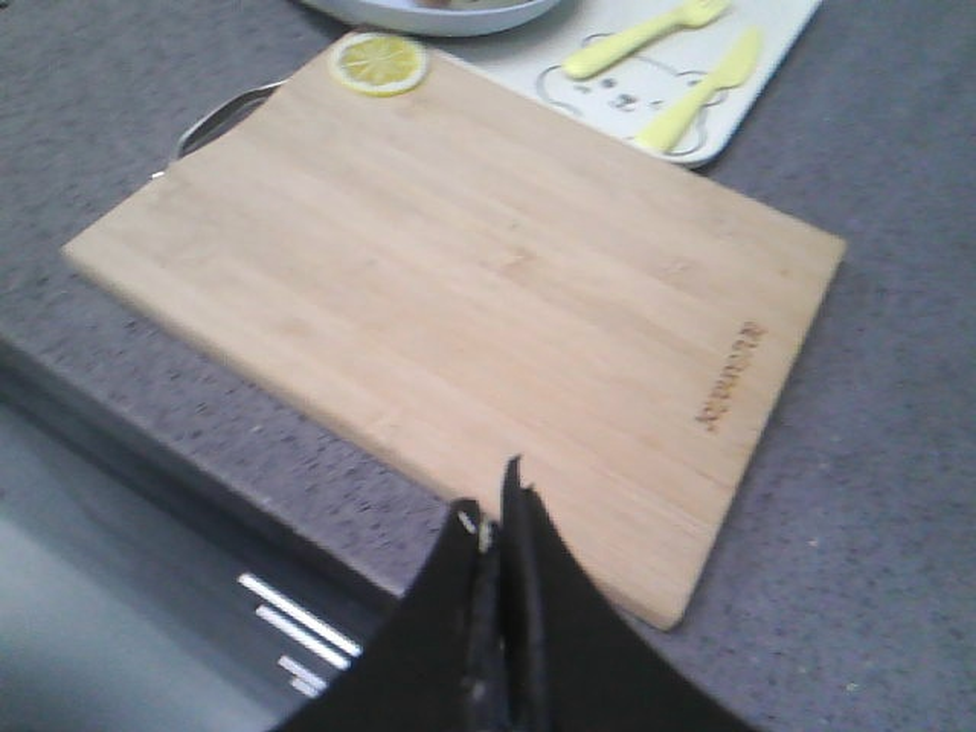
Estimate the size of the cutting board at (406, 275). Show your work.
Real span ≈ 32.5 cm
Opposite edges: (168, 167), (759, 437)
Span in pixels = √((759 - 168)² + (437 - 167)²) = 650 px
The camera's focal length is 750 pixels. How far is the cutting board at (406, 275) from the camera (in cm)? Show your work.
Depth = focal length × real span / span in pixels = 750 × 32.5 / 650 = 37.5 cm
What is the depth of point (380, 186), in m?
0.406
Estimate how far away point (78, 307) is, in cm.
36.3
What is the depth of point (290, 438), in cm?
33.5
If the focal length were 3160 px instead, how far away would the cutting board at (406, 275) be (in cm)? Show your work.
Depth = focal length × real span / span in pixels = 3160 × 32.5 / 650 = 158.0 cm
